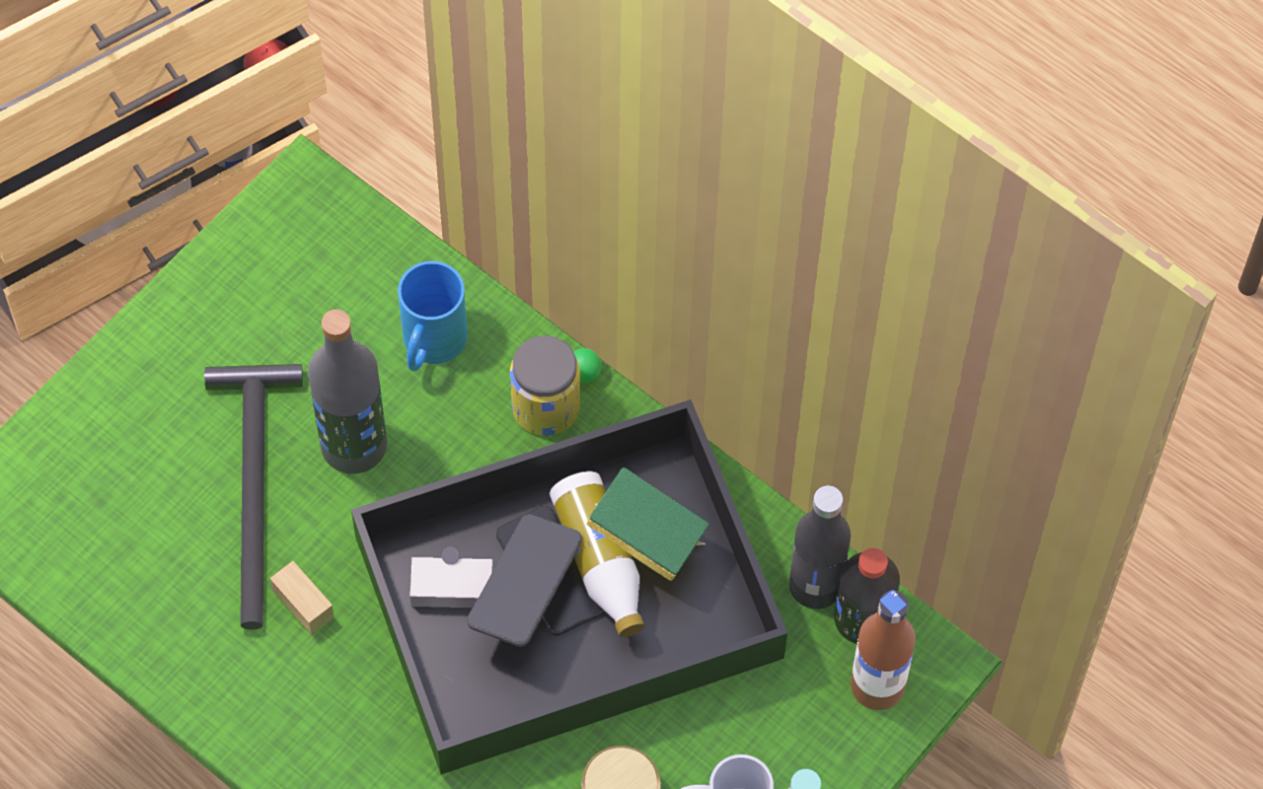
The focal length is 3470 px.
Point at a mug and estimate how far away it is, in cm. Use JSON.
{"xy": [432, 314], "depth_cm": 401.1}
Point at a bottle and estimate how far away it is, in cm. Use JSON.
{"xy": [862, 590], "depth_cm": 372.9}
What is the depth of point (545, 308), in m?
4.67
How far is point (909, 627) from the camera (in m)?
3.67
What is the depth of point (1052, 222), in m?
3.53
